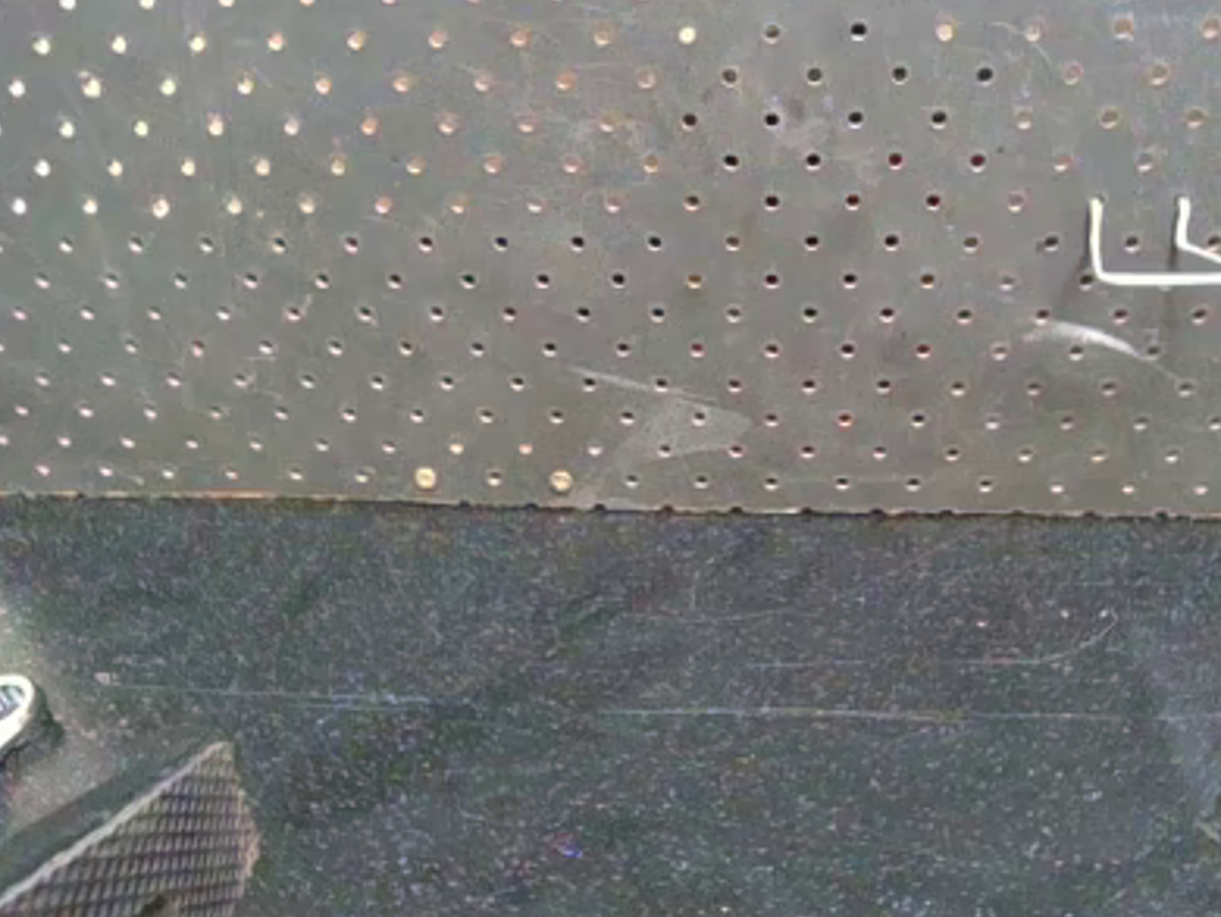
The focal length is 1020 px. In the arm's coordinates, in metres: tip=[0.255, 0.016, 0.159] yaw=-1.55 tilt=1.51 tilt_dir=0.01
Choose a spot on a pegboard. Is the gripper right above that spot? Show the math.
Pegboard: pixel (430, 179)
Spot straight below the gripper: below the image
Gap right in the image ≈ -0.107 m
Gap up in the image ≈ 0.256 m
Image right, in the arm's axes = (cos(yaw), sin(yaw)) = (cos(-1.55), sin(-1.55)) = (0.021, -1.000)
Image up, in the arm's axes = (-sin(yaw), cos(yaw)) = (1.000, 0.021)
Move = gap right × image right + gap up × image up = -0.107 × (0.021, -1.000) + 0.256 × (1.000, 0.021) = (0.254, 0.112) m
Target = tip + move = (0.255, 0.016) + (0.254, 0.112) = (0.509, 0.128) m
Distance to move = √(0.254² + 0.112²) = 0.278 m
Lined up (within 0.02 m)? 0.278 ≥ 0.02, so no
